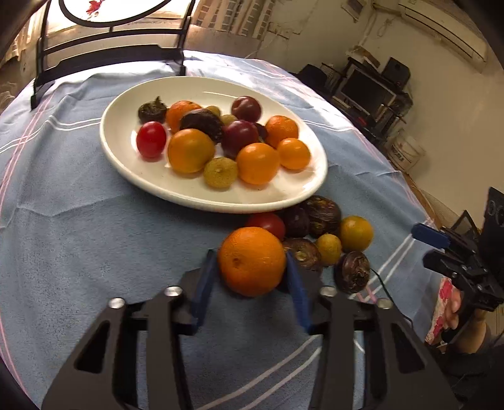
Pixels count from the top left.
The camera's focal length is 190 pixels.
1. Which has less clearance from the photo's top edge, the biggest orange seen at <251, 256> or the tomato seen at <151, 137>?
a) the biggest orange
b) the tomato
b) the tomato
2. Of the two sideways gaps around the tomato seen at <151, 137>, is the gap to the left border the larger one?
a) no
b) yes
a) no
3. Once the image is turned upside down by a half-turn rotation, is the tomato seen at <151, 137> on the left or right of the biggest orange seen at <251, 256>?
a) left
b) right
b) right
